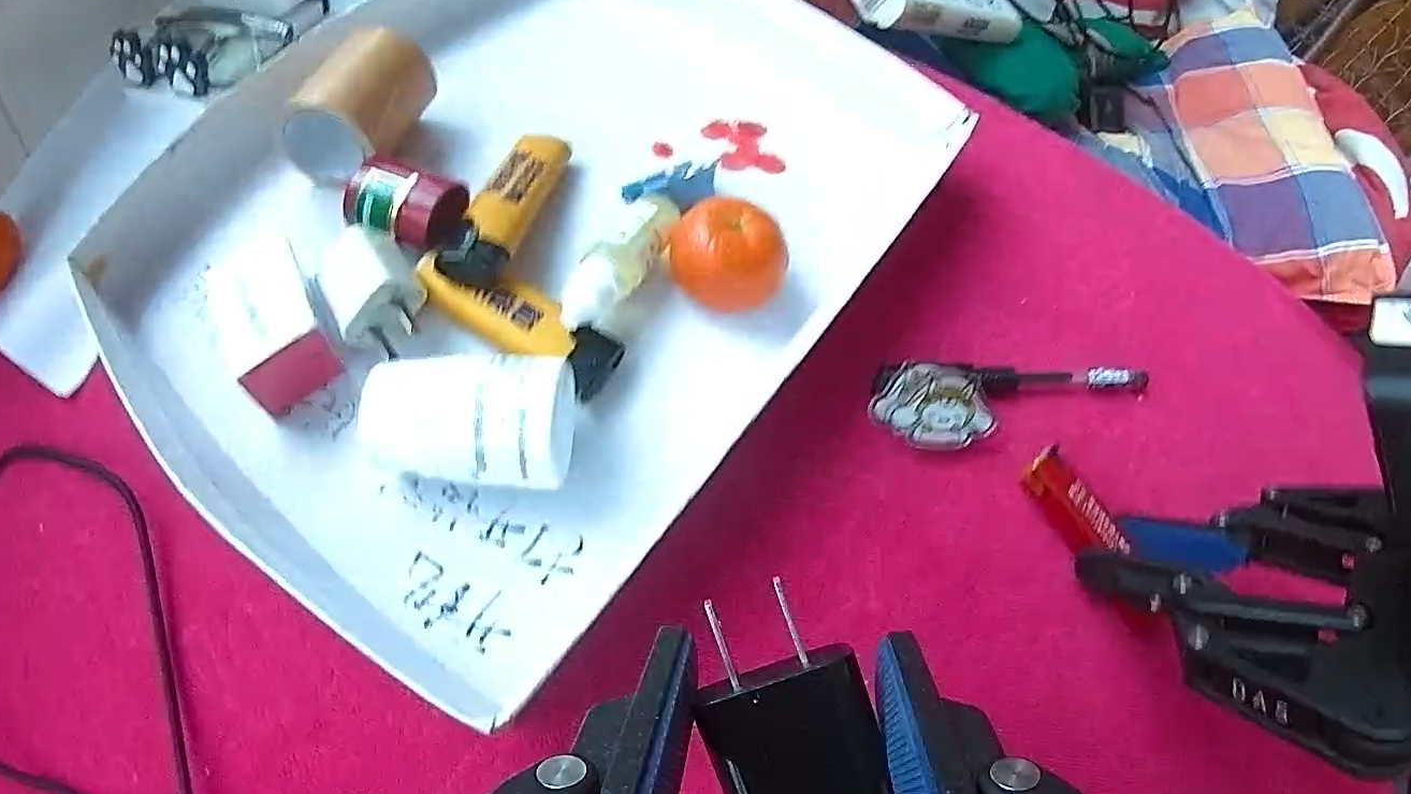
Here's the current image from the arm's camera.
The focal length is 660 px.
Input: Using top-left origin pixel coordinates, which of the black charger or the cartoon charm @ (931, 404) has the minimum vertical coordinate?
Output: The cartoon charm
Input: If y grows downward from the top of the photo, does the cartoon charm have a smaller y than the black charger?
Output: Yes
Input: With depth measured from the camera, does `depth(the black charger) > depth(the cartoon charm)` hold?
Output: No
